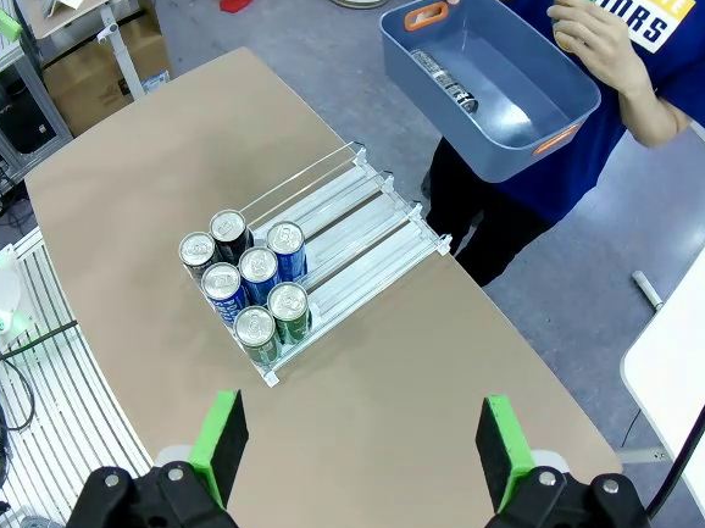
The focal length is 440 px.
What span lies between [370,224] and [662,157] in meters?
2.41

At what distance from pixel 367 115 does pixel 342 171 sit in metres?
1.32

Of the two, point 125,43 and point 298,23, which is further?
point 298,23

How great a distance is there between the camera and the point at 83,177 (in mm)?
765

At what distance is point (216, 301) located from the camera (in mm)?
546

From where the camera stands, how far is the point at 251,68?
90.5cm

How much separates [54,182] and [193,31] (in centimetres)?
189.9

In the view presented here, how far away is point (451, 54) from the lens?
640 mm

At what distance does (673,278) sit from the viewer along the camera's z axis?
1833 millimetres

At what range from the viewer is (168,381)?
0.63 m

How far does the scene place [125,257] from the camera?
70.3 centimetres

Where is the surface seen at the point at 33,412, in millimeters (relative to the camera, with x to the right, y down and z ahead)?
(-653, 296, 689)

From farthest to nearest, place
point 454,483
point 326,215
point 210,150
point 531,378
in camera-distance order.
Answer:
point 210,150, point 326,215, point 531,378, point 454,483

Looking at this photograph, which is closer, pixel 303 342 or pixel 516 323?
pixel 303 342

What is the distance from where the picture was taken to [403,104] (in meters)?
2.05

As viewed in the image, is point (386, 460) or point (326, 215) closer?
point (386, 460)

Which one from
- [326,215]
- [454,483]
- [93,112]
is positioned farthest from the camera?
[93,112]

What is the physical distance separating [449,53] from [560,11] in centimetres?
22.1

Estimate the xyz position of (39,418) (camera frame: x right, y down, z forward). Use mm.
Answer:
(-635, 306, 687)

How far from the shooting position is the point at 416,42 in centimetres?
62.0

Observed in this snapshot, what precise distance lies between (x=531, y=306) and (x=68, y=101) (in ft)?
7.32

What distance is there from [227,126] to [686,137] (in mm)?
2985

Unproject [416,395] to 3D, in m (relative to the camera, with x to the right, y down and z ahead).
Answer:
(0.098, 0.201, 0.644)
